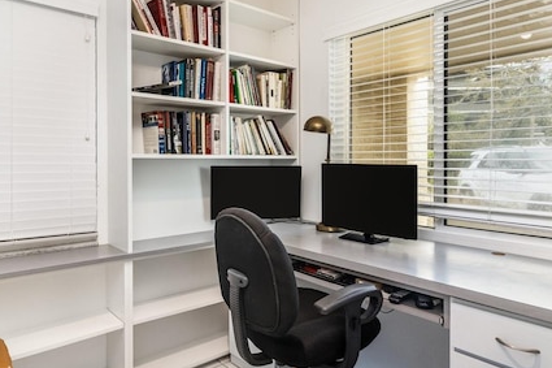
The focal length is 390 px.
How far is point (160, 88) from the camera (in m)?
2.238
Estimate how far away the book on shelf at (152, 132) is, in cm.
229.2
